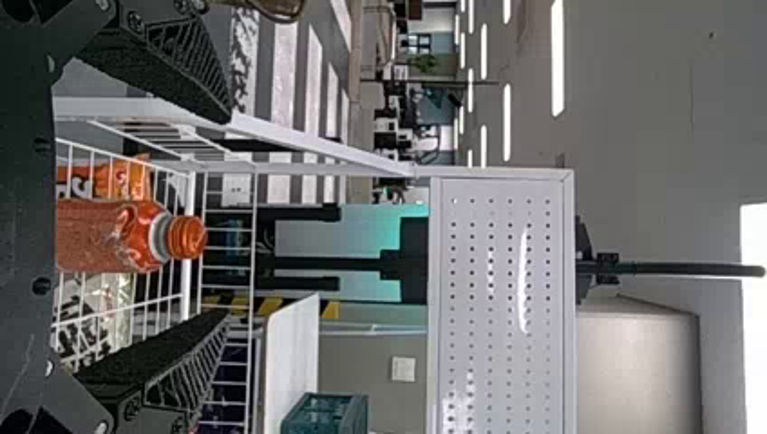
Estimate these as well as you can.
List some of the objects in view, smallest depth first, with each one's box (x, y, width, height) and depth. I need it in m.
1. orange bottle: [56, 199, 152, 74], 0.313 m
2. white perforated metal panel: [431, 179, 142, 255], 0.513 m
3. orange snack bag: [56, 159, 96, 42], 0.517 m

